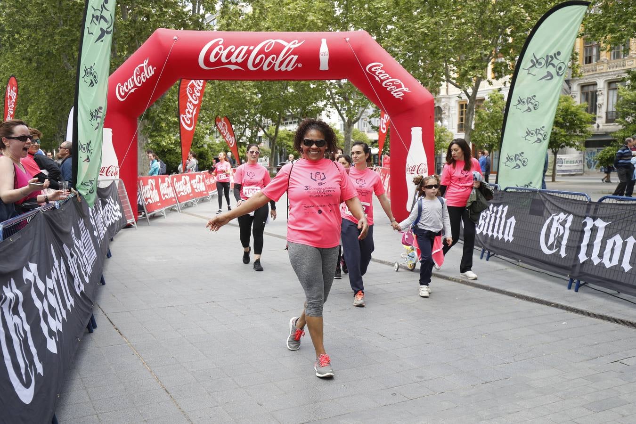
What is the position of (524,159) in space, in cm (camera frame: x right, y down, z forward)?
(355, -91, 1023)

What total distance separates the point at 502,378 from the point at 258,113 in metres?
44.8

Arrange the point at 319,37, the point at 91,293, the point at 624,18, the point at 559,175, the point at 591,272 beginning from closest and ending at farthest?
the point at 91,293 < the point at 591,272 < the point at 319,37 < the point at 624,18 < the point at 559,175

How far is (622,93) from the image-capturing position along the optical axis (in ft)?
120

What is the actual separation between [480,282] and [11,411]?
6.27m

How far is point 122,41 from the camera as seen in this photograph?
23.3 metres

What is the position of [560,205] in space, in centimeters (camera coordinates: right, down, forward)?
(318, -8, 779)

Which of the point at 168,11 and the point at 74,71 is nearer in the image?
the point at 168,11

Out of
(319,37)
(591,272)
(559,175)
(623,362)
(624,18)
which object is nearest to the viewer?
(623,362)

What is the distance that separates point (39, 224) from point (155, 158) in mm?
18472

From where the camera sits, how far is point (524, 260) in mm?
8461

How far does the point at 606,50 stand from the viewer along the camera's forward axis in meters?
25.0

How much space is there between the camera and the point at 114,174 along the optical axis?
41.3ft

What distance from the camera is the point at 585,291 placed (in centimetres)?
728

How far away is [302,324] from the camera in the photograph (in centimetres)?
496

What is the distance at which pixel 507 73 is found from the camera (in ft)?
82.9

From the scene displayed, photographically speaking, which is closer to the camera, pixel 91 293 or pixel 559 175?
pixel 91 293

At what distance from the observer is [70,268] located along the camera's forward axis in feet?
15.9

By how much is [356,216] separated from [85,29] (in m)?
3.92

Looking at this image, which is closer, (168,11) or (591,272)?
(591,272)

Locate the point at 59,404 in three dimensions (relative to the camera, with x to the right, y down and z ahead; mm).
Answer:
(-1655, 1231, 3801)

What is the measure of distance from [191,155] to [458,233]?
19344mm

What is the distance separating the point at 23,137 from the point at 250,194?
4259 mm
